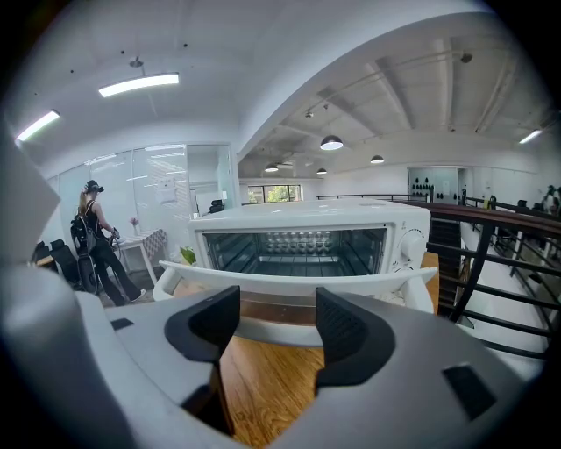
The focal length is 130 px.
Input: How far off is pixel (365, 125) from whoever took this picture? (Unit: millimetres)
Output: roughly 3408mm
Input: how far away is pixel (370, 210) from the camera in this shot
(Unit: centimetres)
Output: roughly 17.0cm
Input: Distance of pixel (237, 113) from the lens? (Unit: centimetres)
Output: roughly 259.2cm
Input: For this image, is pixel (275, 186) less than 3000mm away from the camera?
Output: nope
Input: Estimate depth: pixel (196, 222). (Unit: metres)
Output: roughly 0.220m
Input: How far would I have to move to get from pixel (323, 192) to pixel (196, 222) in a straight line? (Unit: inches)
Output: roughly 272.6in
